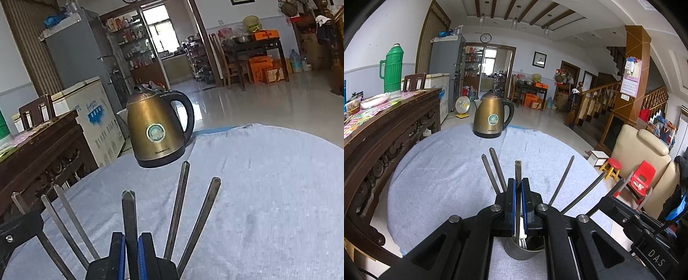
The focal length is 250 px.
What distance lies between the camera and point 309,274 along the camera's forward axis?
26.0 centimetres

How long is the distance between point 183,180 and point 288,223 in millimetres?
261

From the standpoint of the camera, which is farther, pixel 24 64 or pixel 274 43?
pixel 274 43

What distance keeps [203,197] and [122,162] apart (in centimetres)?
38.2

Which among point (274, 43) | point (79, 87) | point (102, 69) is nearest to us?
point (79, 87)

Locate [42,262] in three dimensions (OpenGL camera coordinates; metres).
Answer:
(-0.266, -0.255, -0.412)

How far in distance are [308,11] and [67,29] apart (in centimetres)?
436.2

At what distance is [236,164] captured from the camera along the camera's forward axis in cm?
59.0

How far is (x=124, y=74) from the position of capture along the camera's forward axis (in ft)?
11.962

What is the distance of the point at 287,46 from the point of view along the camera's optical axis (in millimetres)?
4101

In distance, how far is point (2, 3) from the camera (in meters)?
1.957

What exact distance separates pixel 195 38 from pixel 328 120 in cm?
318.8

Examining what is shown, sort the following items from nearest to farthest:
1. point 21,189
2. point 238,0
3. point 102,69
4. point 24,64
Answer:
point 21,189
point 24,64
point 102,69
point 238,0

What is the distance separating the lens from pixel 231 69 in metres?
4.259

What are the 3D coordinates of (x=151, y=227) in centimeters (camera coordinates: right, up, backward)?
(-3.8, -16.8, -45.3)

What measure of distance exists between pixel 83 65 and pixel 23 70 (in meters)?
0.798

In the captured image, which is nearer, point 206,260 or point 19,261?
point 206,260

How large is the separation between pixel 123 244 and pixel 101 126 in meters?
2.287

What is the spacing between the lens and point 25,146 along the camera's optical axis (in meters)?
0.649

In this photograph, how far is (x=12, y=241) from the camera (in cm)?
11.6

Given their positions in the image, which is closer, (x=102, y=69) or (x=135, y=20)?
(x=102, y=69)

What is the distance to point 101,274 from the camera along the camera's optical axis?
0.083 m

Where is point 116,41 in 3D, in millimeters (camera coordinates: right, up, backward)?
(-914, 1778, -4058)
